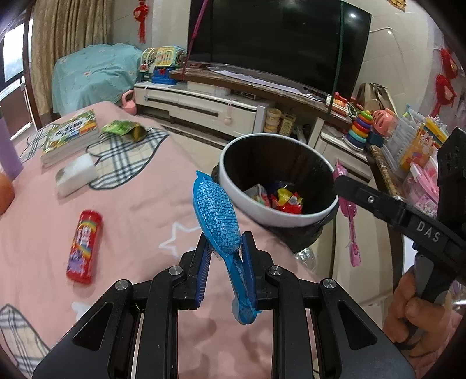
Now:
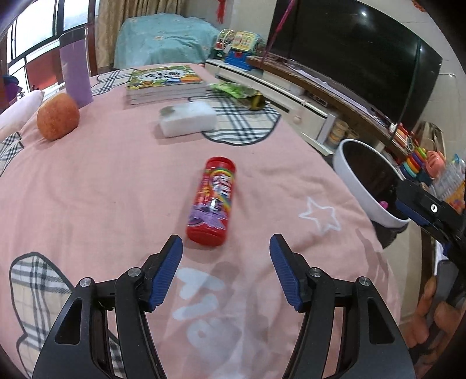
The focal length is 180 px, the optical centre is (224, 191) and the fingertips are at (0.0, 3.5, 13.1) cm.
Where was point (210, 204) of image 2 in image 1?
[74, 254]
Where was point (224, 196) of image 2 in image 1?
[84, 245]
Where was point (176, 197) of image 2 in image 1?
[68, 249]
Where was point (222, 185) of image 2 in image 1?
[82, 237]
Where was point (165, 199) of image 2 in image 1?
[62, 251]
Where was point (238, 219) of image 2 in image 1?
[104, 259]
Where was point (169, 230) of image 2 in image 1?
[65, 275]
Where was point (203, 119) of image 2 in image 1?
[83, 174]
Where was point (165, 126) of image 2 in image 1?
[58, 189]
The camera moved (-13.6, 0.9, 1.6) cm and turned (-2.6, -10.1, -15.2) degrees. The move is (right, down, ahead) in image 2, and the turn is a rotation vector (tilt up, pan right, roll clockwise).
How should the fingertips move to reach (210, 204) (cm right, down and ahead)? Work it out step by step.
In image 1: (74, 254)
Lens distortion: too large to triangulate
Estimated depth ~ 14.9 cm
Right of the camera = (x - centre x) * depth / focal length = (210 - 224) * 14.9 / 180 = -1.2 cm
Down from the camera = (y - centre y) * depth / focal length = (204 - 191) * 14.9 / 180 = 1.1 cm
From the fingertips = (right, down, depth) - fingertips = (-1.2, 1.1, 14.9) - (0.0, 3.5, 13.1) = (-1.2, -2.4, 1.8) cm
Is that point where the fingertips would close? no
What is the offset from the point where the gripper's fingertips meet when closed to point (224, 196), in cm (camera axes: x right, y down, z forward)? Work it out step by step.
In image 1: (84, 245)
Lens distortion: too large to triangulate
Estimated depth ~ 15.7 cm
Right of the camera = (x - centre x) * depth / focal length = (224 - 224) * 15.7 / 180 = 0.0 cm
Down from the camera = (y - centre y) * depth / focal length = (196 - 191) * 15.7 / 180 = 0.4 cm
From the fingertips = (right, down, depth) - fingertips = (0.0, 0.4, 15.7) - (0.0, 3.5, 13.1) = (0.0, -3.1, 2.6) cm
Is that point where the fingertips would close? no
